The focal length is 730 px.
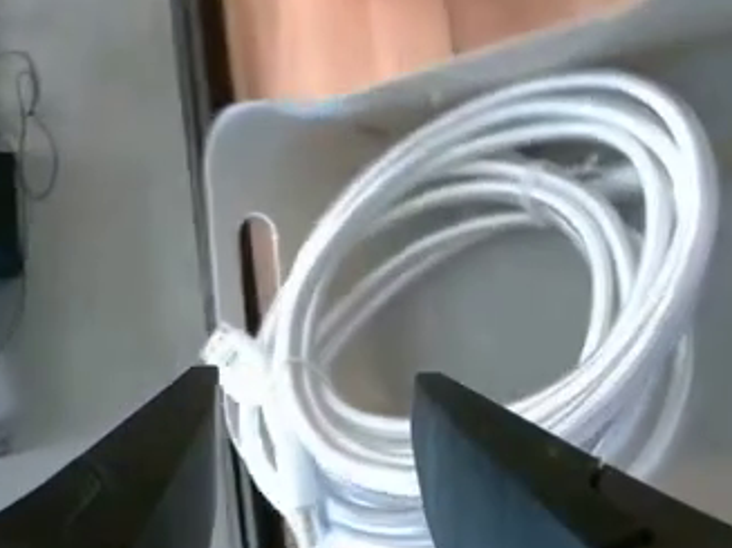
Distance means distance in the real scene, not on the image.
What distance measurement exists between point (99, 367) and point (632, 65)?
7.886ft

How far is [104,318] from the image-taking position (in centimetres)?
237.0

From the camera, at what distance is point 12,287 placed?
287.1 cm

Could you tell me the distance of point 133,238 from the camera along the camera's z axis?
2.220 m

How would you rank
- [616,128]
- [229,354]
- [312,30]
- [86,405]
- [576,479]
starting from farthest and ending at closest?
1. [86,405]
2. [312,30]
3. [229,354]
4. [616,128]
5. [576,479]

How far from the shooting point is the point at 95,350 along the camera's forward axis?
2.414 meters

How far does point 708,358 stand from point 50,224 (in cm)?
269.4

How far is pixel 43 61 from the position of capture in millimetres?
2575

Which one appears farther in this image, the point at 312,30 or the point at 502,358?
the point at 312,30

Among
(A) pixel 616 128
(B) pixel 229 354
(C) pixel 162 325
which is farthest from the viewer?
(C) pixel 162 325

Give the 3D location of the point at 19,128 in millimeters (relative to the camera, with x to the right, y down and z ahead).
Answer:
(-1398, -589, 2746)

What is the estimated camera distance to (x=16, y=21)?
8.918 ft

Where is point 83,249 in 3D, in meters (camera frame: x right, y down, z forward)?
(-0.992, -0.087, 2.434)

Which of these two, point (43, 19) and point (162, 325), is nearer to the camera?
point (162, 325)

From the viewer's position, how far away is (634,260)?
0.726 feet

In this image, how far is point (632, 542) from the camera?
0.208 ft

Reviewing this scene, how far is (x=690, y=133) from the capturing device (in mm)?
201

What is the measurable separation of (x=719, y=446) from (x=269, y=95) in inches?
9.87

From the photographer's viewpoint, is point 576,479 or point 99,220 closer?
point 576,479

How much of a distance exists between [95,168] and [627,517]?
251.0 cm

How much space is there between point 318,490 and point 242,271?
0.455 feet

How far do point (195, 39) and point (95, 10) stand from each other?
2.224 metres

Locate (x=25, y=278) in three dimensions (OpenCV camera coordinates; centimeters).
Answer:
(-138.4, 1.8, 277.8)
